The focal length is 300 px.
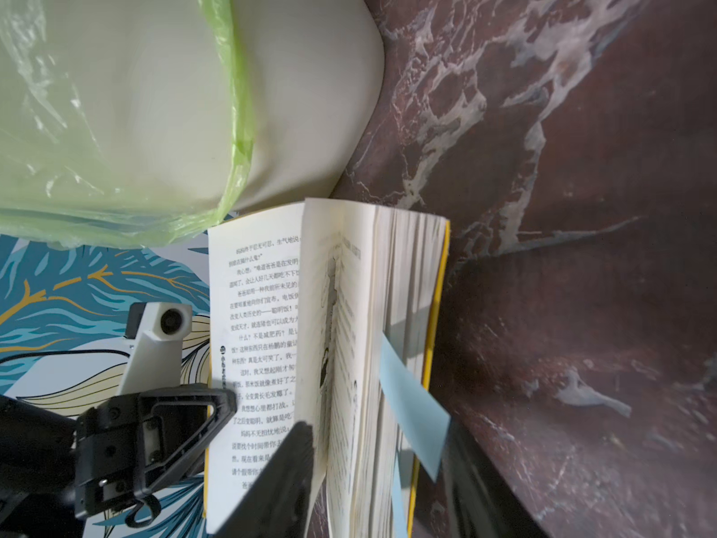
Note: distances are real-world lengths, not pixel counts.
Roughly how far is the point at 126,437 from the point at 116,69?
223mm

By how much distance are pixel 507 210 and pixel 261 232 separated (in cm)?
17.3

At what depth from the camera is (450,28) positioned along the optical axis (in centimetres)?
17.0

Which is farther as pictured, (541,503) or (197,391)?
(197,391)

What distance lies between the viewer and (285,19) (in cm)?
17.3

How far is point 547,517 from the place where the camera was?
13.2cm

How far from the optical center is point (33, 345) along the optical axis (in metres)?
0.55

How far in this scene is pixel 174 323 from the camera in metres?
0.29

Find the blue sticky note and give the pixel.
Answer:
[412,405]

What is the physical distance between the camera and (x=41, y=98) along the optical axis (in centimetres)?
14.5

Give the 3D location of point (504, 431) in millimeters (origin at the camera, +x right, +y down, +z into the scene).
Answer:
(74, 76, 148)

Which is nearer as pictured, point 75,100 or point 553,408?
point 553,408

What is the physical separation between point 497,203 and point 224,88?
0.532ft

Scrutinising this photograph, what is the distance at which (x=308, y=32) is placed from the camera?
18.2 cm

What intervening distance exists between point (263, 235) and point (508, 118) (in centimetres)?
17.8

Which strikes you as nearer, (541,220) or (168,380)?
(541,220)

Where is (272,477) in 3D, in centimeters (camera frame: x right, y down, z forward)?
(-2.0, 4.5, 7.3)

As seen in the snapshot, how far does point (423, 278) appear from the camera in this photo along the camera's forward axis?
12.5cm
